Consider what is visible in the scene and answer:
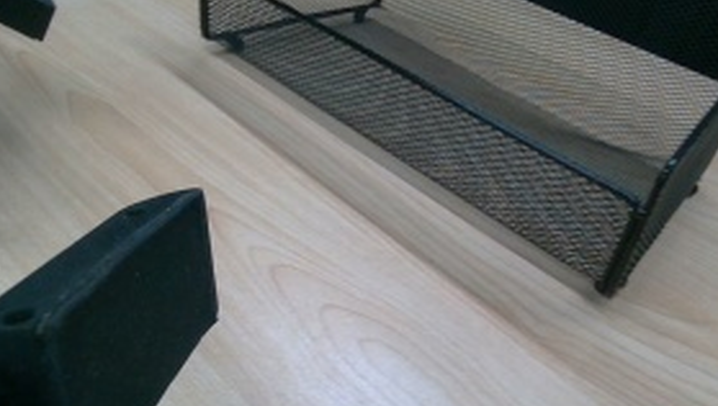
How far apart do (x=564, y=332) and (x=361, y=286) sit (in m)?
0.088

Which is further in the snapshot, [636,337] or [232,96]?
[232,96]

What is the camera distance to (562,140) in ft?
1.160

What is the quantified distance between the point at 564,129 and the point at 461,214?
132mm

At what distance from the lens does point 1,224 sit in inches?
9.69

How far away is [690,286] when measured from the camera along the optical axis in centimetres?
25.9

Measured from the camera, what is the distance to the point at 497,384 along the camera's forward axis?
0.208 m

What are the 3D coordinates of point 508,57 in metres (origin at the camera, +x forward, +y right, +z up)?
(0.425, 0.118, 0.115)

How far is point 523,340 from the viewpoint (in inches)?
8.86

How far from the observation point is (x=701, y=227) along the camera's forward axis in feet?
0.978

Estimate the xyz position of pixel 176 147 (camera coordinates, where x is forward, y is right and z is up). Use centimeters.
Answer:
(30.1, -9.3, 2.9)

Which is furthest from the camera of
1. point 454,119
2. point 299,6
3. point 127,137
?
point 299,6

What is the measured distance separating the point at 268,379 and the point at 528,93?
11.43 inches

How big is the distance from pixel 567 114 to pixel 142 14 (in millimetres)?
315

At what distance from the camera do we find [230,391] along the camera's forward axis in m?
0.196

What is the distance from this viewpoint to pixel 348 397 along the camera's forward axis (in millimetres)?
199

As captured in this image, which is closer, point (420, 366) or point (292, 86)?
point (420, 366)

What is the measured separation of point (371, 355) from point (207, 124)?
6.74 inches

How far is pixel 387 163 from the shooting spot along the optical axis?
1.022ft

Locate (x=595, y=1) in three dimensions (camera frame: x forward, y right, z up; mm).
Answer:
(344, 155, 133)

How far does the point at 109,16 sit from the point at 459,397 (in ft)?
1.174

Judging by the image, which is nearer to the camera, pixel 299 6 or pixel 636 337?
pixel 636 337

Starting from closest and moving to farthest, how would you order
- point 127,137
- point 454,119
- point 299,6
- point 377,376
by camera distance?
point 377,376, point 454,119, point 127,137, point 299,6
